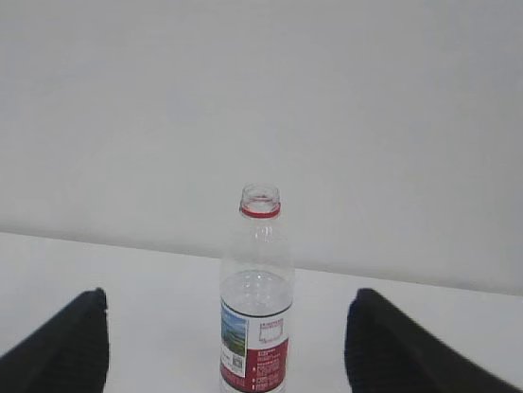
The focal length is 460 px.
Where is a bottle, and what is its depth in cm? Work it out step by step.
Position in the image: (257, 270)
Edge pixels: (221, 298), (292, 302)
Size in pixels = sqrt((292 - 221)^2 + (302 - 298)^2) = 71 px
Physical size: about 5.7 cm
Depth = focal length * physical size / size in pixels = 460 * 5.7 / 71 = 36.9 cm
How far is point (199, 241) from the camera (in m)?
0.668
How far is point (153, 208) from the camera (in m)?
0.659
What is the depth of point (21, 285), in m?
0.594
